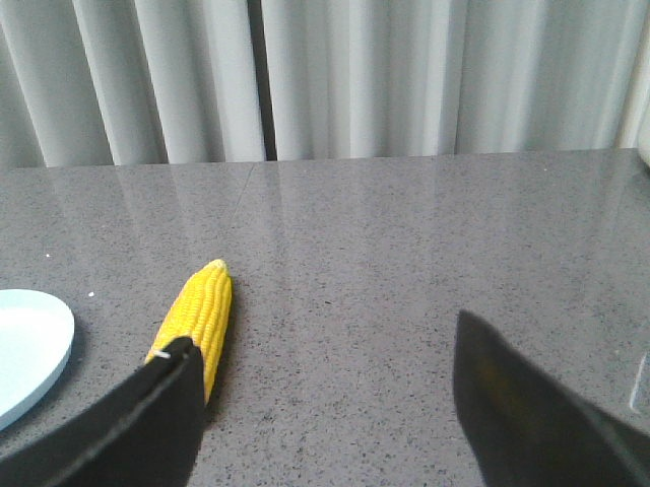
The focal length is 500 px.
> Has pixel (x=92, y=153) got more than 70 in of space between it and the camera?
No.
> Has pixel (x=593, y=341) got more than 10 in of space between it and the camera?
Yes.
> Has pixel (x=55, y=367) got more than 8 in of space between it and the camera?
Yes.
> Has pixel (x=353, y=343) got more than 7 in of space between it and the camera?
Yes.
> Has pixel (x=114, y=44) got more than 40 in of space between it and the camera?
No.
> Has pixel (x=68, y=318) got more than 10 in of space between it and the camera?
Yes.
